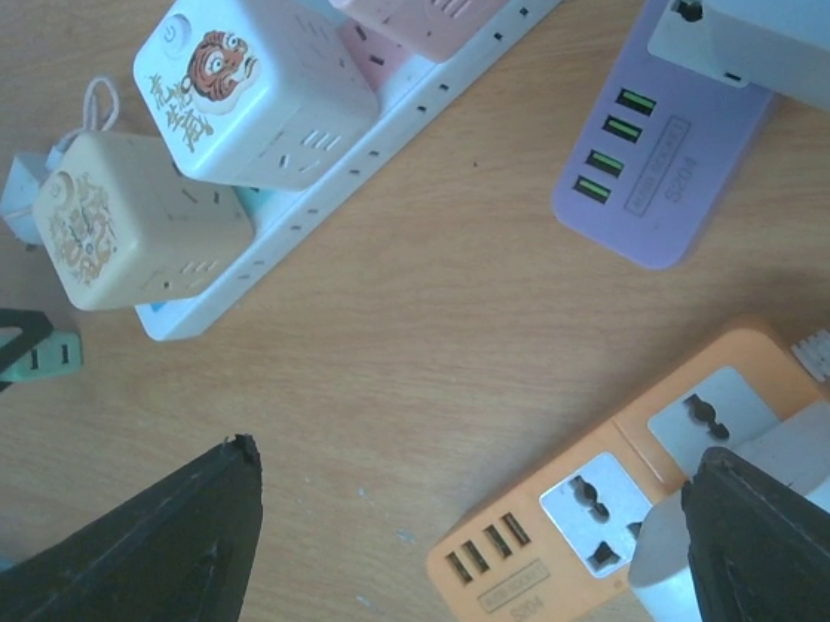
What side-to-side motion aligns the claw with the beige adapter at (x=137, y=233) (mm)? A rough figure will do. Probably 124 millimeters to the left.
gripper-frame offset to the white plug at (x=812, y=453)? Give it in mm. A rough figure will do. Shift 78 millimeters to the right, 25 millimeters down and 32 millimeters forward.
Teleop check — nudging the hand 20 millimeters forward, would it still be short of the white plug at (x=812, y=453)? yes
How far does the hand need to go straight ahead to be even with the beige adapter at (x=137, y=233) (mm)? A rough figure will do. That'd be 126 millimeters.
